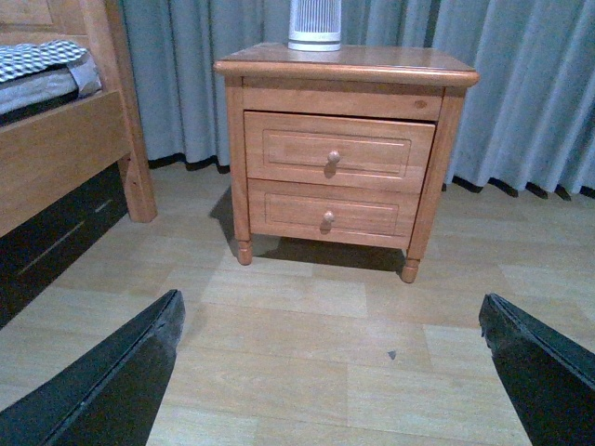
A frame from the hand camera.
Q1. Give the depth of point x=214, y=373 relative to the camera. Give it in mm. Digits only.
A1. 670

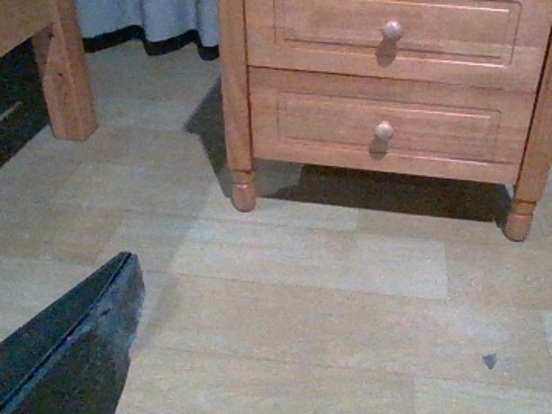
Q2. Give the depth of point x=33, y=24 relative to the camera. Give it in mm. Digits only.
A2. 918

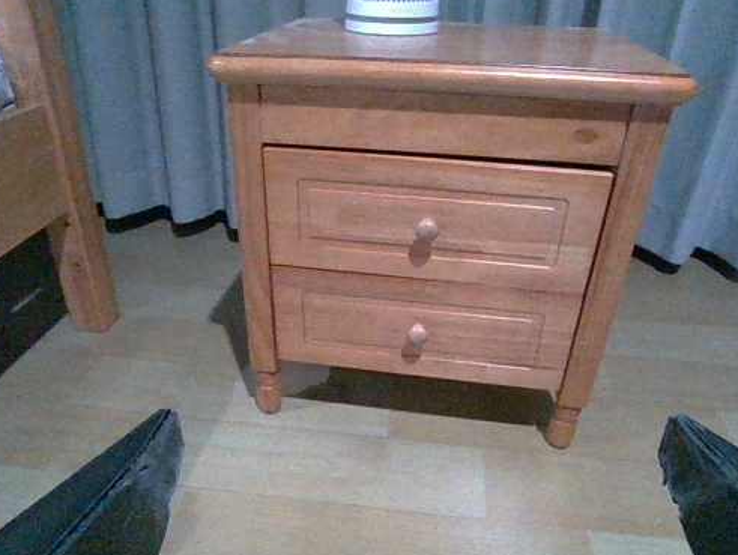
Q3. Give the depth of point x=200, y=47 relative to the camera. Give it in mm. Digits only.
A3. 1147

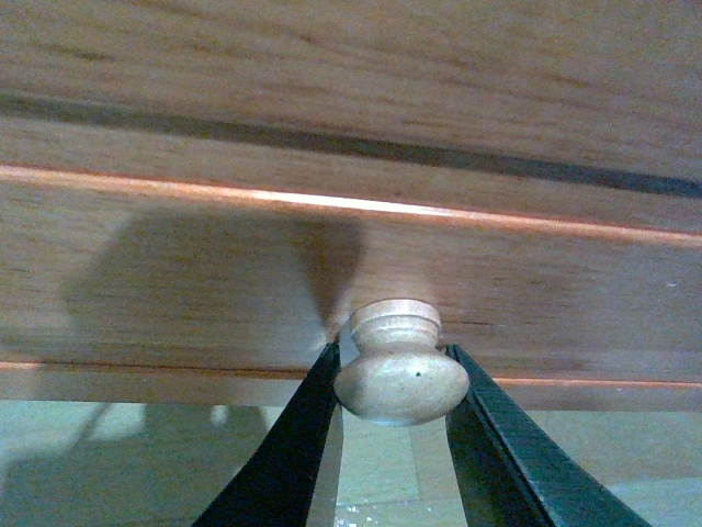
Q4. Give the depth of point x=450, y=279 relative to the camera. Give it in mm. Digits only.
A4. 76

